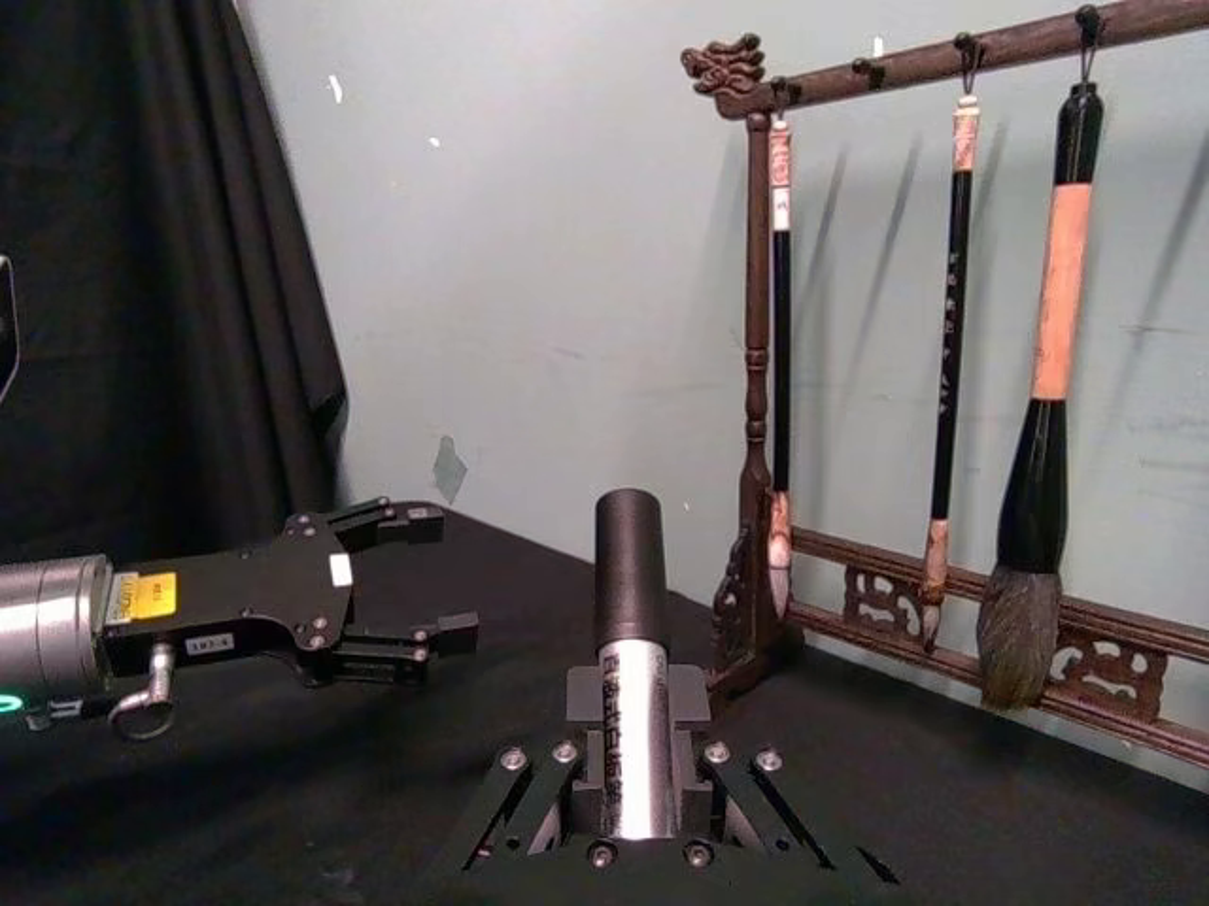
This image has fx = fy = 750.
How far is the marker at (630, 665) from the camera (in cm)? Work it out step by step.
Actual span ≈ 1.4 cm
Endpoints: (598, 666), (666, 664)
Apparent span = √((666 − 598)² + (666 − 664)²) = 68 px
Depth = focal length × actual span ÷ apparent span = 750 × 1.4 ÷ 68 = 15.4 cm
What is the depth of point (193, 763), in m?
0.416
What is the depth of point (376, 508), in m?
0.382
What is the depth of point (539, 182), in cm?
60.0
